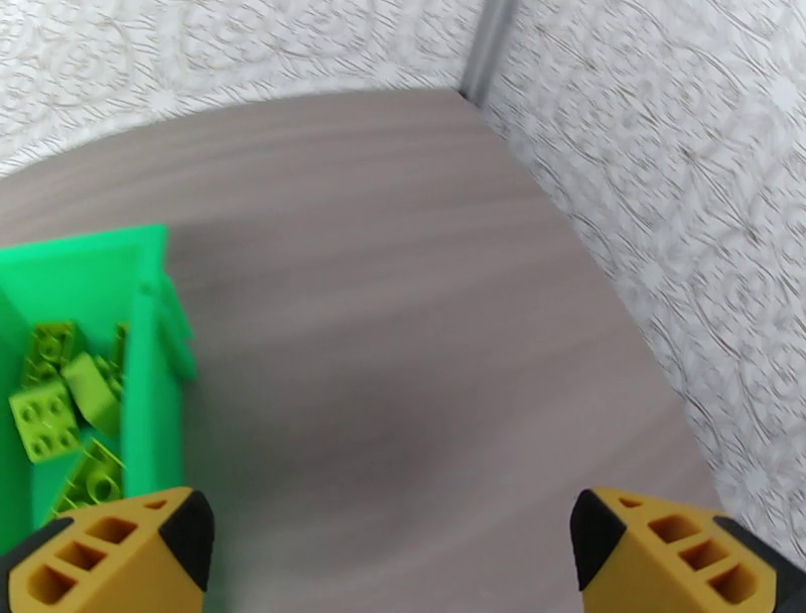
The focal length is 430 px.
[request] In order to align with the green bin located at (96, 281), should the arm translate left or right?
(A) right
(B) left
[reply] B
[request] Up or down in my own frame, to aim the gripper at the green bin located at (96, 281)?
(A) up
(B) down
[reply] A
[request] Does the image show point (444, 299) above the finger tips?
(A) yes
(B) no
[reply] A
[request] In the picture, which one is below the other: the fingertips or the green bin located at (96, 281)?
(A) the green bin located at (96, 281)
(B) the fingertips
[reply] B
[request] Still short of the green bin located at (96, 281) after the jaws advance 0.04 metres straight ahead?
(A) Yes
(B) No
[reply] A
